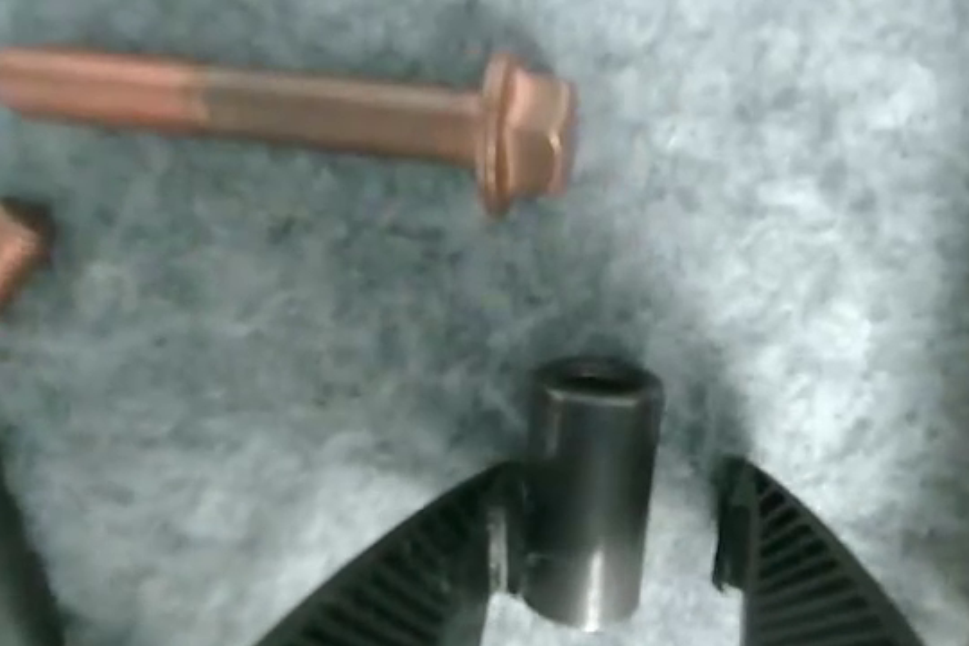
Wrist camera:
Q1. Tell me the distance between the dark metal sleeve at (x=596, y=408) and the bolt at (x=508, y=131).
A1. approximately 3.5 centimetres

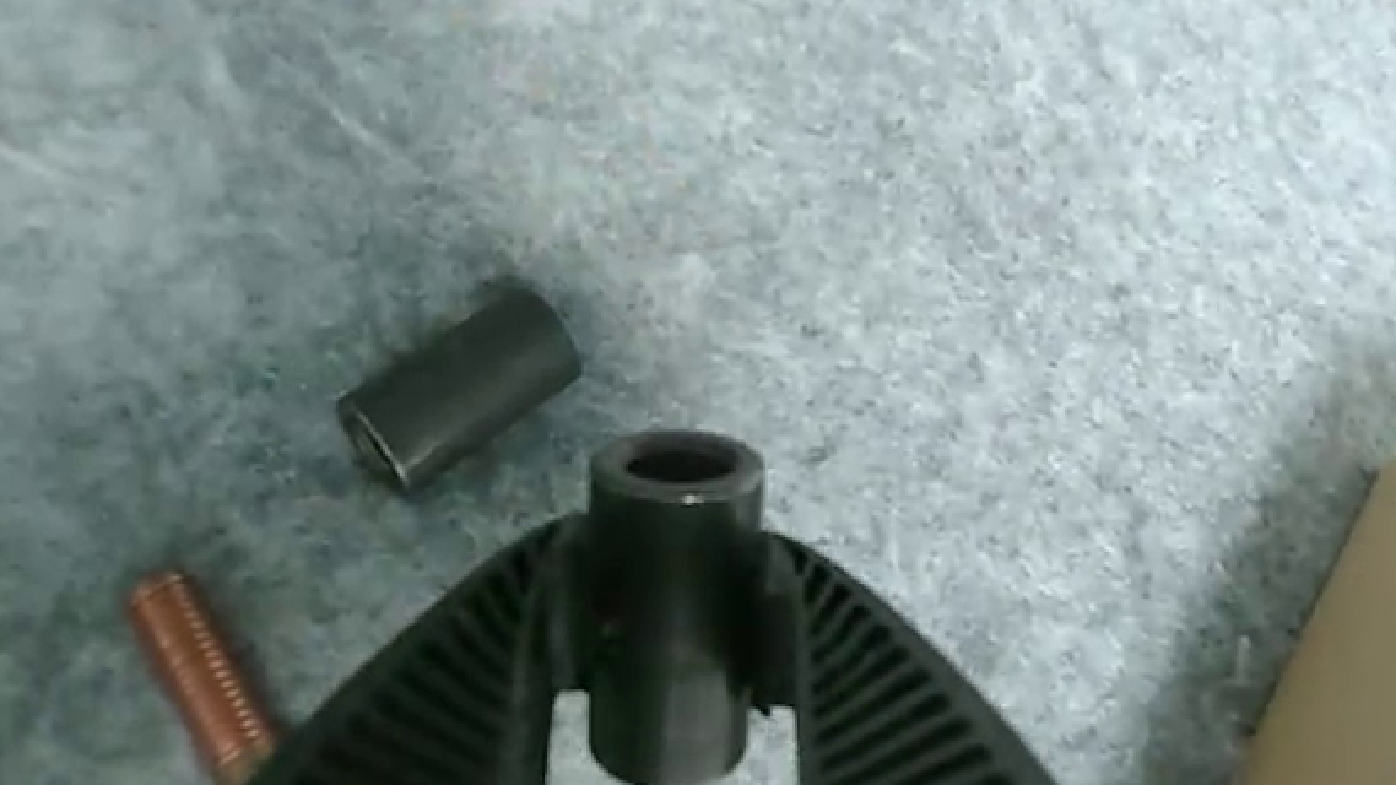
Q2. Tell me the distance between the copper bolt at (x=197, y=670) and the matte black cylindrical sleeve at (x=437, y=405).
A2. approximately 4.6 centimetres

